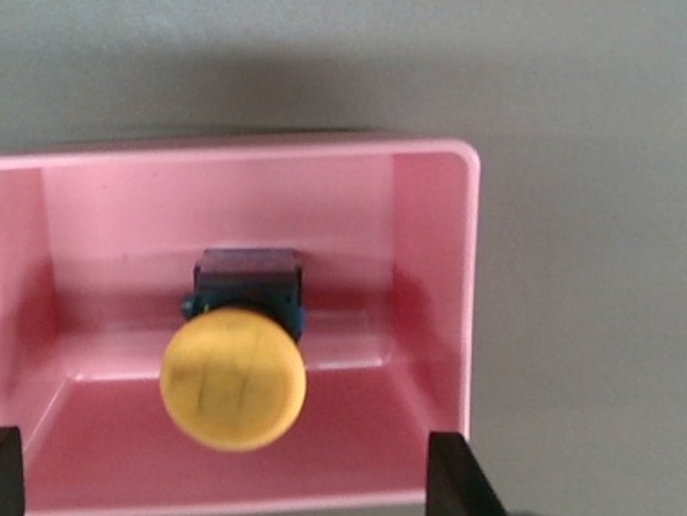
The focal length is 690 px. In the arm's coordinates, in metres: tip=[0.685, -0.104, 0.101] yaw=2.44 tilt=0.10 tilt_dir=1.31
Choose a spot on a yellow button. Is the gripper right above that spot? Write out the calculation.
Yellow button: at (230, 363)
Spot straight below the gripper: (232, 409)
Error right in the image ≈ 0.000 m
Error up in the image ≈ 0.013 m
Image right, in the arm's axes = (cos(yaw), sin(yaw)) = (cos(2.44), sin(2.44)) = (-0.764, 0.645)
Image up, in the arm's axes = (-sin(yaw), cos(yaw)) = (-0.645, -0.764)
Move = error right × image right + error up × image up = 0.000 × (-0.764, 0.645) + 0.013 × (-0.645, -0.764) = (-0.008, -0.010) m
New position = tip + move = (0.685, -0.104) + (-0.008, -0.010) = (0.677, -0.114) m
Length of the move = √((-0.008)² + (-0.010)²) = 0.013 m
Lined up (within 0.02 m)? 0.013 < 0.02, so yes
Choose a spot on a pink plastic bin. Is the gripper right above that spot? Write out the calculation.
Pink plastic bin: at (68, 249)
Spot straight below the gripper: (232, 409)
Error right in the image ≈ -0.061 m
Error up in the image ≈ 0.023 m
Image right, in the arm's axes = (cos(yaw), sin(yaw)) = (cos(2.44), sin(2.44)) = (-0.764, 0.645)
Image up, in the arm's axes = (-sin(yaw), cos(yaw)) = (-0.645, -0.764)
Move = error right × image right + error up × image up = -0.061 × (-0.764, 0.645) + 0.023 × (-0.645, -0.764) = (0.032, -0.057) m
New position = tip + move = (0.685, -0.104) + (0.032, -0.057) = (0.717, -0.161) m
Length of the move = √(0.032² + (-0.057)²) = 0.065 m
Lined up (within 0.02 m)? 0.065 ≥ 0.02, so no
